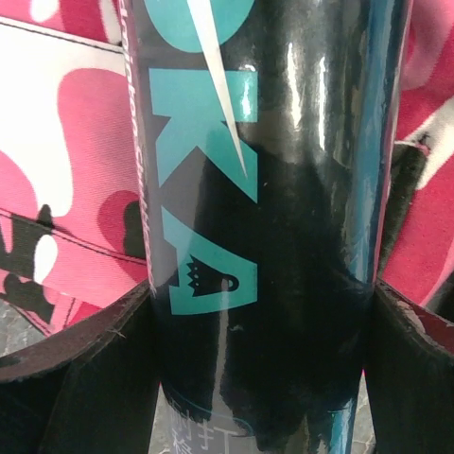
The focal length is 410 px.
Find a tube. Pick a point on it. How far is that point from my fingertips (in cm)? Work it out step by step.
Where the fingertips would meet: pixel (263, 279), depth ~ 14.9 cm
Tube: pixel (261, 76), depth ~ 7.6 cm
Ahead = object depth - fingertip depth = 7.6 - 14.9 = -7.3 cm
Right of the fingertips ~ 0.1 cm
Down from the fingertips ~ -4.7 cm
Distance = sqrt(ahead**2 + right**2 + down**2) = sqrt((-7.3)**2 + 0.1**2 + (-4.7)**2) = 8.7 cm
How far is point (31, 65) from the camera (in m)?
0.14
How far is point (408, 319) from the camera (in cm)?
9.6
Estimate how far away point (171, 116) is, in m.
0.08
